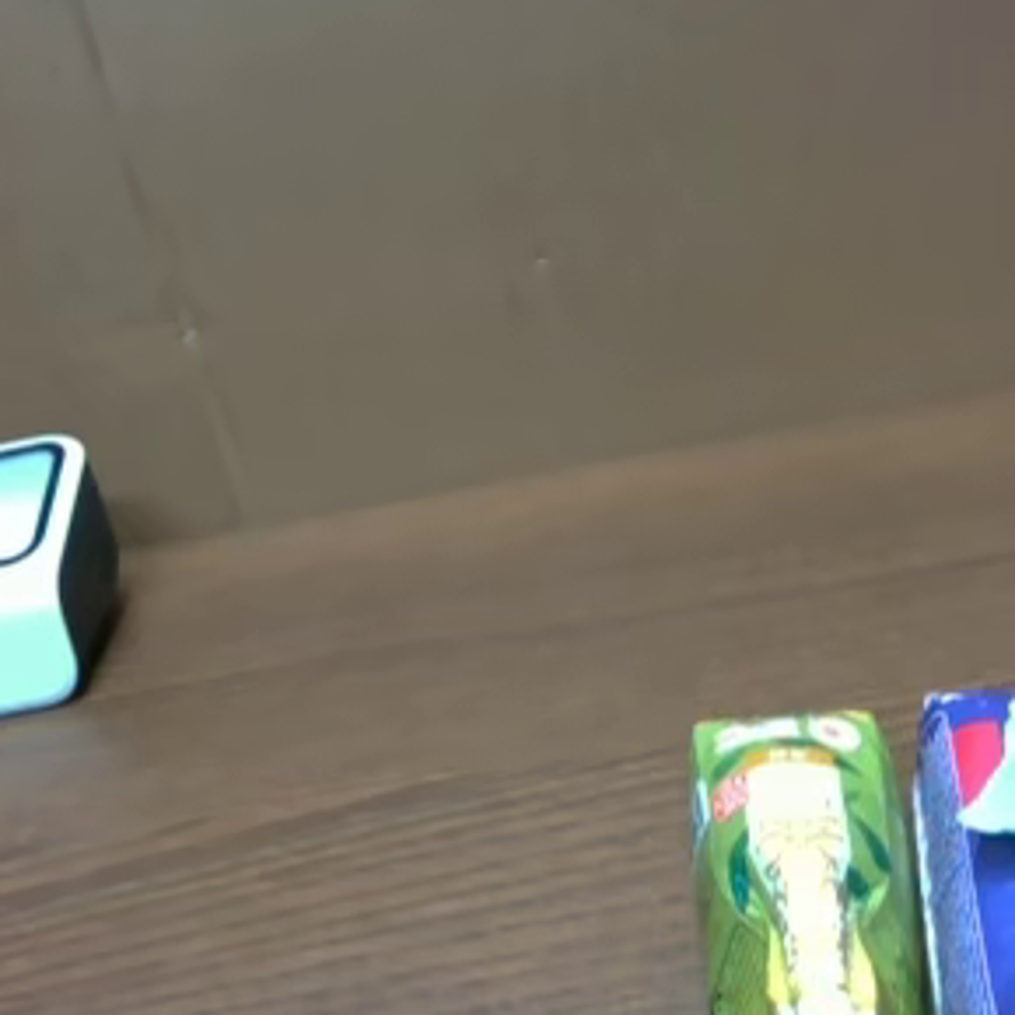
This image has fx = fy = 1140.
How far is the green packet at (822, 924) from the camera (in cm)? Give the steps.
Real size: about 5.2 cm
Edge pixels: (704, 936), (913, 915)
Apparent size = sqrt((913 - 704)^2 + (936 - 915)^2) = 210 px
Distance from the camera = focal length * real size / apparent size = 1140 * 5.2 / 210 = 28.2 cm
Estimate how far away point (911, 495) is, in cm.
52.5
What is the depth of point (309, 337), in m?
0.620
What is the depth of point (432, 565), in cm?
55.8
